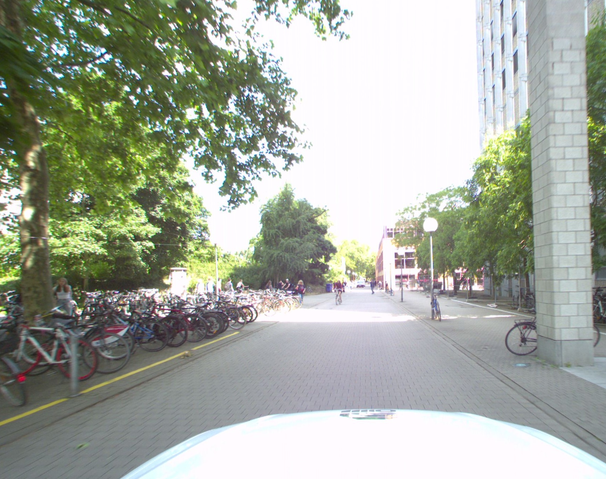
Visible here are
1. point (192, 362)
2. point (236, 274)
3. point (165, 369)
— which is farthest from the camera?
point (236, 274)

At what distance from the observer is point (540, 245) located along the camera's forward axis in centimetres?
551

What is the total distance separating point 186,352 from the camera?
799 centimetres

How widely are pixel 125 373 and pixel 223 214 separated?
521 cm

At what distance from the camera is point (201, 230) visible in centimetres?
4295

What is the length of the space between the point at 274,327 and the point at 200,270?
2471 centimetres

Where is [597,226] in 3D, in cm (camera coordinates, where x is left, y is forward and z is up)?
(-720, 736, 36)

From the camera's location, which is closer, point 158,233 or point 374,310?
point 374,310

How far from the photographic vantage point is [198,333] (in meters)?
9.43

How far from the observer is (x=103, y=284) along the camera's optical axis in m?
28.3

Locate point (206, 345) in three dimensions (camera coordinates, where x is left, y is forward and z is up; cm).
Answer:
(229, 873, -261)

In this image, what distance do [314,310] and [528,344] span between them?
12.7 m

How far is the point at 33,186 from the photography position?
847 cm

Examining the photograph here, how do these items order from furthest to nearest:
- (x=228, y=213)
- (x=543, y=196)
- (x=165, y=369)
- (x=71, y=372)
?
(x=228, y=213) → (x=165, y=369) → (x=71, y=372) → (x=543, y=196)

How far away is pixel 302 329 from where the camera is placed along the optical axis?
11488 millimetres

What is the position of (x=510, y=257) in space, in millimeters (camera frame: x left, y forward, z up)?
(-7963, 11985, -609)

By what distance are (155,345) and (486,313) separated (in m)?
12.4

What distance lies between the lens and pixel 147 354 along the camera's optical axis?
26.1 feet

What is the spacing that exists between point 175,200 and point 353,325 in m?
6.87

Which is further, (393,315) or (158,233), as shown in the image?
(158,233)

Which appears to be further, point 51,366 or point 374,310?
point 374,310

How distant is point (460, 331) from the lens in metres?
9.25

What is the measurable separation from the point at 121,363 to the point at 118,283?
2444 centimetres
